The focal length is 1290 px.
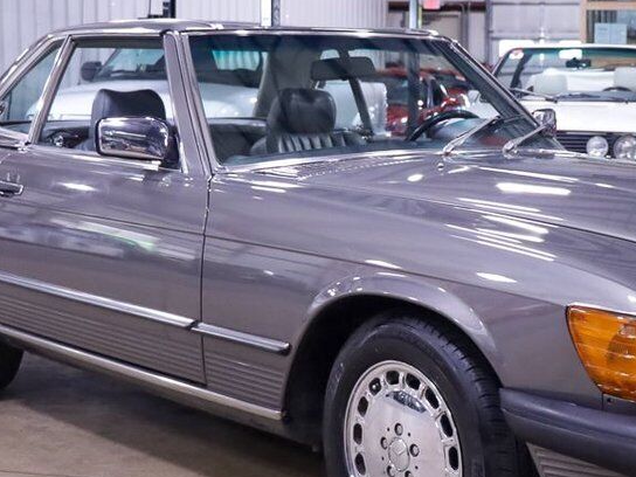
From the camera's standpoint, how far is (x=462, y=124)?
4092mm

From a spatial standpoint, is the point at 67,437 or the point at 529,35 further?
the point at 529,35

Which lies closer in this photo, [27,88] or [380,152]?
[380,152]

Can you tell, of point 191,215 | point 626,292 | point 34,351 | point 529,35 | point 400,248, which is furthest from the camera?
point 529,35

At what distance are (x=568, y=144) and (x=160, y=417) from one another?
4.98 metres

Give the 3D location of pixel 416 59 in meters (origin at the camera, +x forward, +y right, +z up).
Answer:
(4.28, 0.33, 0.60)

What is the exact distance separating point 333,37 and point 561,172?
2.91ft

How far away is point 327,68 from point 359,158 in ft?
1.21

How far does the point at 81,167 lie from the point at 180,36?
1.72ft

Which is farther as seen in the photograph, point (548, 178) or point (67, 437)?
point (67, 437)

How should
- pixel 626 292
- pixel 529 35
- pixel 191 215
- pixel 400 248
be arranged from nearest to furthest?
pixel 626 292 → pixel 400 248 → pixel 191 215 → pixel 529 35

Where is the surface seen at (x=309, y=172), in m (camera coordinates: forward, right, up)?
(3.54, -0.02, 0.18)

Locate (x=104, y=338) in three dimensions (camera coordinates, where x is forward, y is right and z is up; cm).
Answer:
(392, -63, -30)

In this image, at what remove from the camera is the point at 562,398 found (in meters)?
2.62

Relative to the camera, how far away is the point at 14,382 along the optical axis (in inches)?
204

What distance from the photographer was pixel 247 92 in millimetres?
3794

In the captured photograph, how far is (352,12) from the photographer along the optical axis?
2188 centimetres

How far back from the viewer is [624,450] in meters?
2.47

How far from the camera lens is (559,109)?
9.20 metres

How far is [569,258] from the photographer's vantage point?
2.70 metres

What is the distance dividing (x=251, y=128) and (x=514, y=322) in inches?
50.7

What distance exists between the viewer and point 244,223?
339 centimetres

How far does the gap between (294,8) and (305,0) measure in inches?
22.4
